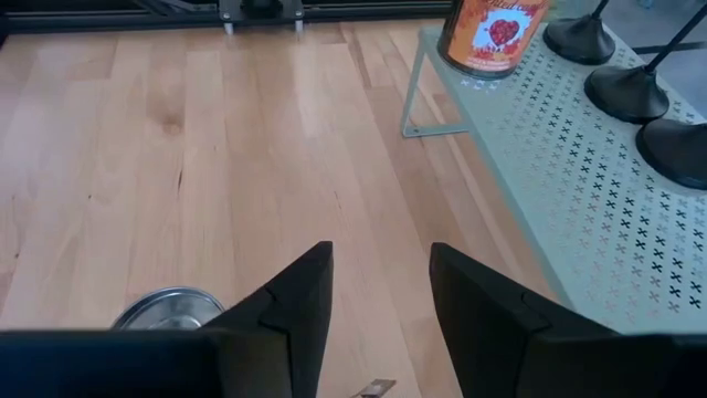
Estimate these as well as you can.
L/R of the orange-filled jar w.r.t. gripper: right
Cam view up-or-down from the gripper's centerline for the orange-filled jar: up
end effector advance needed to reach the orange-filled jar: 22 cm
